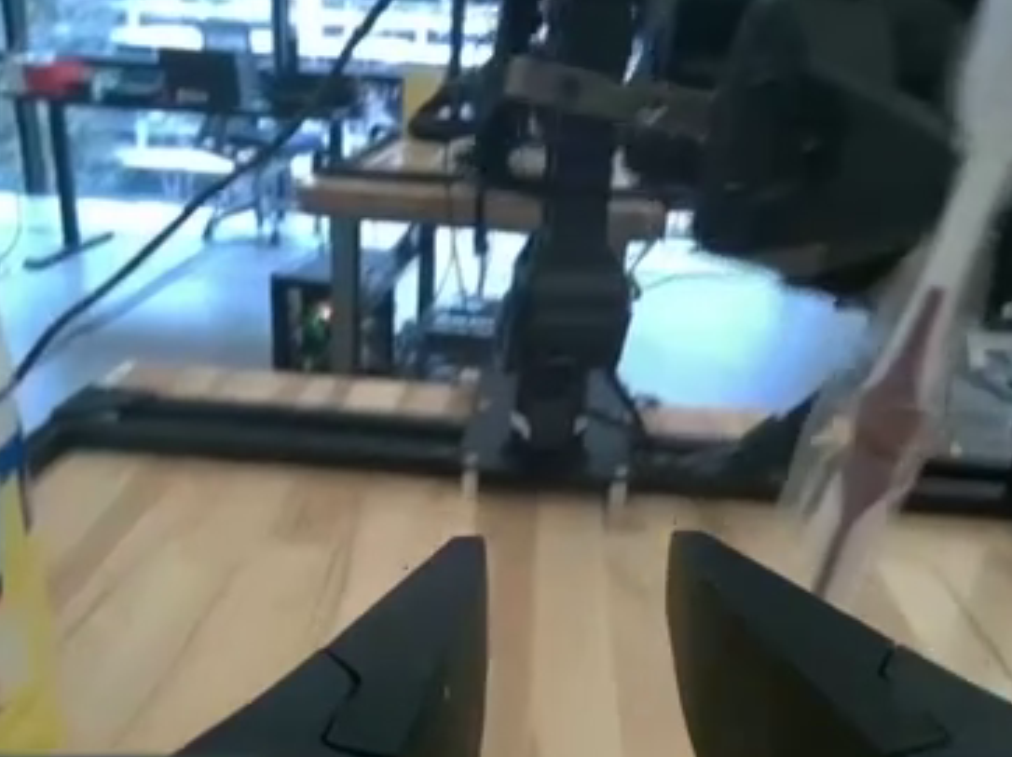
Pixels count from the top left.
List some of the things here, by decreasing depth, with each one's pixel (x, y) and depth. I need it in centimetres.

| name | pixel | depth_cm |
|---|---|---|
| black desk | [65, 188] | 446.8 |
| black computer tower | [303, 325] | 241.4 |
| wooden workbench | [401, 180] | 194.7 |

